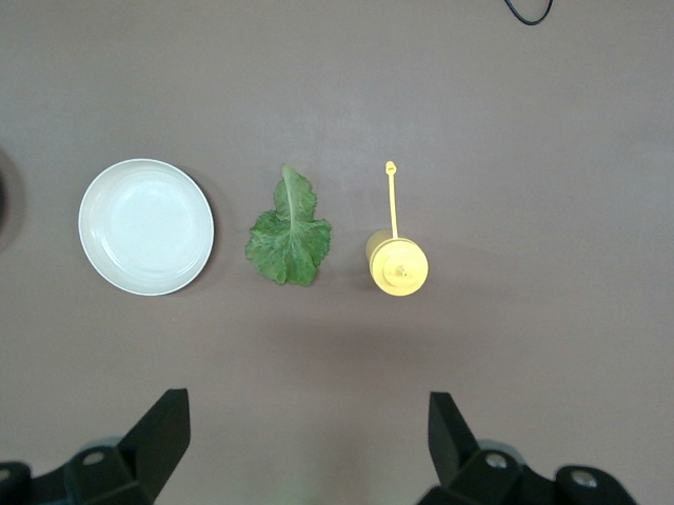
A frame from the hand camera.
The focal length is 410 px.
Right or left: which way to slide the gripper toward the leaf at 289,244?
Left.
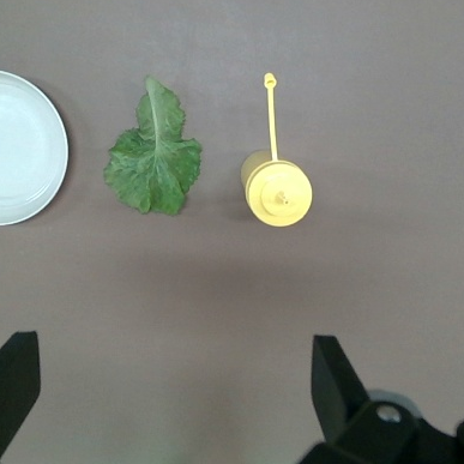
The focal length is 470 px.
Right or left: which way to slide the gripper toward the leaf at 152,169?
Left.
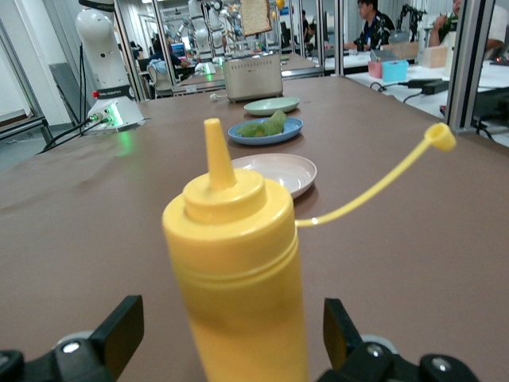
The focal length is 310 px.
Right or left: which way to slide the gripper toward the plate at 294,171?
Right.
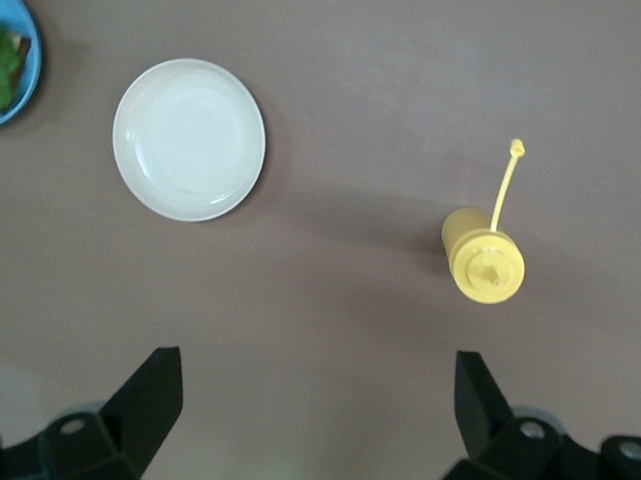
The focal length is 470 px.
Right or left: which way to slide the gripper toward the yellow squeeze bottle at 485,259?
Right.
